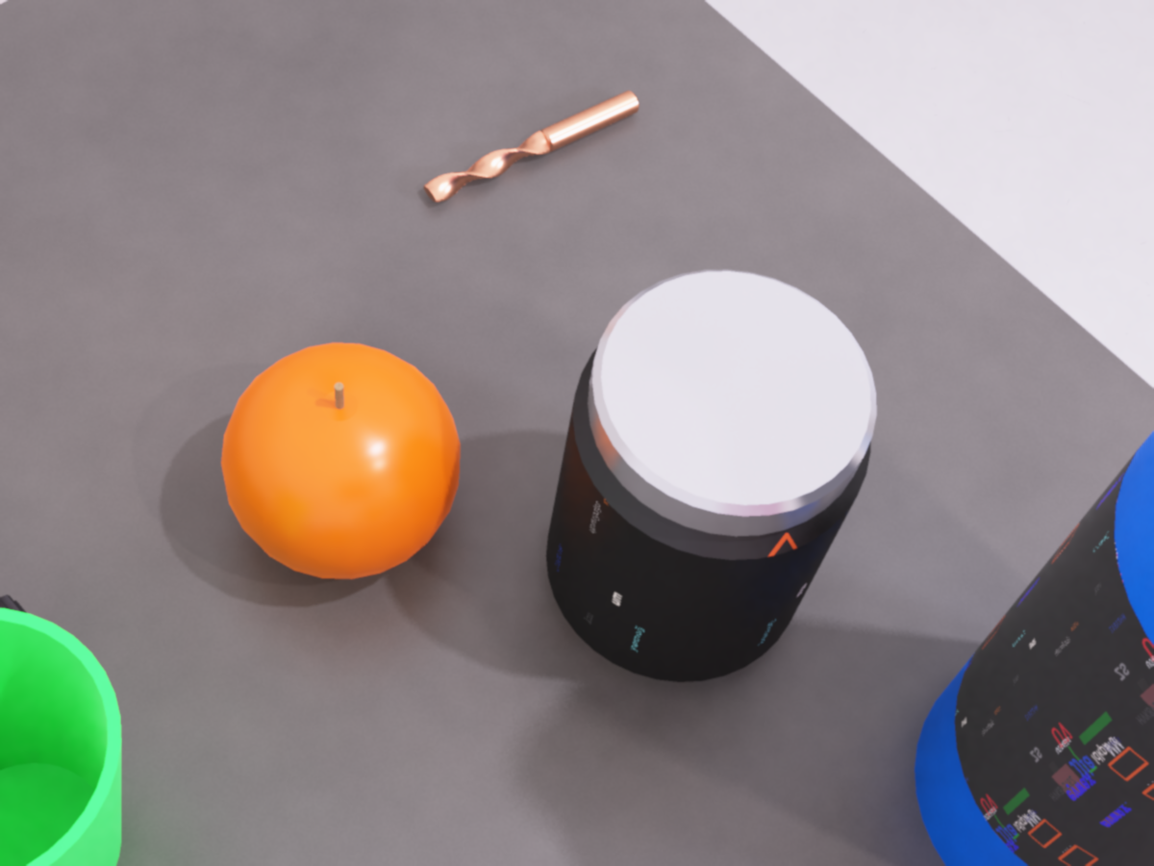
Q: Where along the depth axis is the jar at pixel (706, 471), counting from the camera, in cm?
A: 40.4 centimetres
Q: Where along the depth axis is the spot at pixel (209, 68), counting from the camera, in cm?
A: 59.2 centimetres
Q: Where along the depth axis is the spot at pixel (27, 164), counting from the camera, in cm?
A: 56.4 centimetres
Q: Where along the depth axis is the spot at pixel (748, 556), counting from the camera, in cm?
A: 41.6 centimetres
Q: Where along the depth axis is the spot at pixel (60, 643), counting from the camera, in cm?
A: 39.8 centimetres
